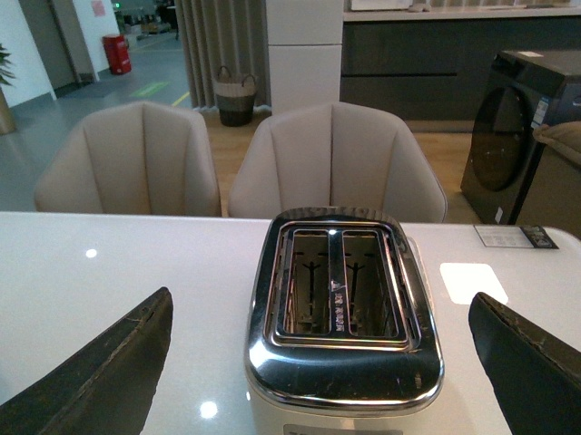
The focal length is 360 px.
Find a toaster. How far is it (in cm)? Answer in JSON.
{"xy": [343, 358], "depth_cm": 26.1}
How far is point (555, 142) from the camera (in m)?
1.413
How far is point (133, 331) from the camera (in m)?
0.079
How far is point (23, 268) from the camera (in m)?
0.652
